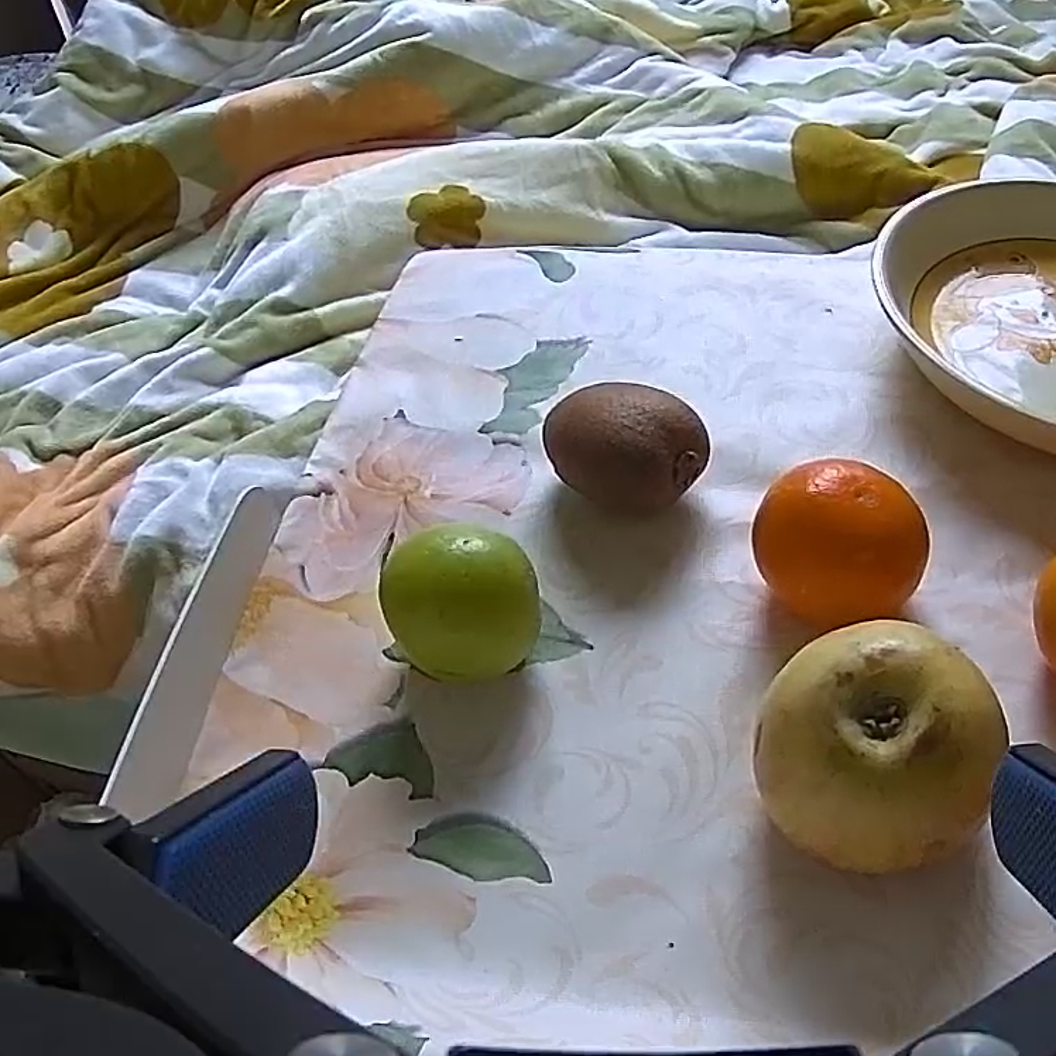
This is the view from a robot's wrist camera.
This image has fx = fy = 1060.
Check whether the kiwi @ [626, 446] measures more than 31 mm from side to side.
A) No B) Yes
B
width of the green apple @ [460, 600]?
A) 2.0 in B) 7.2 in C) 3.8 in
A
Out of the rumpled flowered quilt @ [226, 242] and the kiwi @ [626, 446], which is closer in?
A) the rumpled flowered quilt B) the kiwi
B
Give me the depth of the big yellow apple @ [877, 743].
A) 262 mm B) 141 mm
A
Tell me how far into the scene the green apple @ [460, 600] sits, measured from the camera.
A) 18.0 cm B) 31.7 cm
B
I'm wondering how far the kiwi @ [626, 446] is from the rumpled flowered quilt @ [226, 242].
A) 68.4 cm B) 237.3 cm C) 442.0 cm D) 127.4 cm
A
